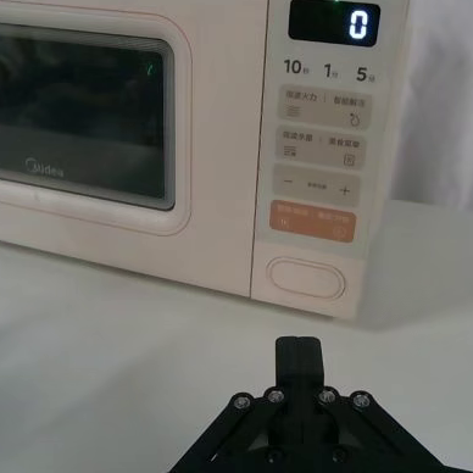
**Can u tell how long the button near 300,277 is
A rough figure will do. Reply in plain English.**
About 6 cm.

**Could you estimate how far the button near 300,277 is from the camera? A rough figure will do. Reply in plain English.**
It's about 35 cm away.

